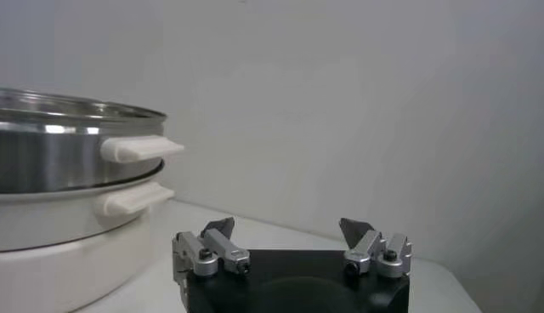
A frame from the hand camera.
**Would you say the spot at (180,49) sits under 1000 mm away from the camera?
A: No
B: Yes**
B

**i need the depth for the spot at (77,224)
A: 288 mm
B: 163 mm
C: 93 mm**
A

**Say how far the spot at (8,177) is from the spot at (277,32).
A: 488 mm
B: 329 mm**
A

**The spot at (376,136) is how far from the camera?
A: 552 mm
B: 377 mm
C: 810 mm
D: 1187 mm**
A

**Tell me how far into the scene the spot at (277,32) sits, measured from the camera.
A: 367 mm
B: 237 mm
C: 568 mm
D: 153 mm**
C

